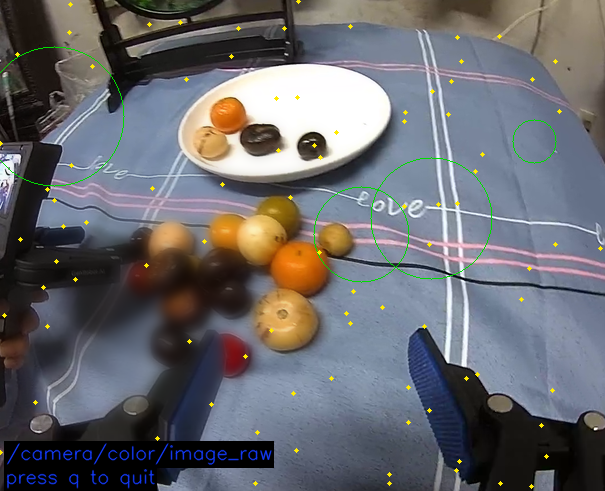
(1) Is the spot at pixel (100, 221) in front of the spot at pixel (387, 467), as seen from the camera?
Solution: nope
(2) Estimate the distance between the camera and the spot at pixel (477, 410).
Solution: 73 mm
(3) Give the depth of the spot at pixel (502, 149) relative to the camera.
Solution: 344 mm
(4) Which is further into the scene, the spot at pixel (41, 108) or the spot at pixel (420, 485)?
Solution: the spot at pixel (41, 108)
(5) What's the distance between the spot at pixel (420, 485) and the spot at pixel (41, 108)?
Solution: 1845 mm
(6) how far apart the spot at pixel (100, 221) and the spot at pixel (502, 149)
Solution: 475 mm
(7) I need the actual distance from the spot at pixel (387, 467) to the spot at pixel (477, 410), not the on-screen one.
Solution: 153 mm
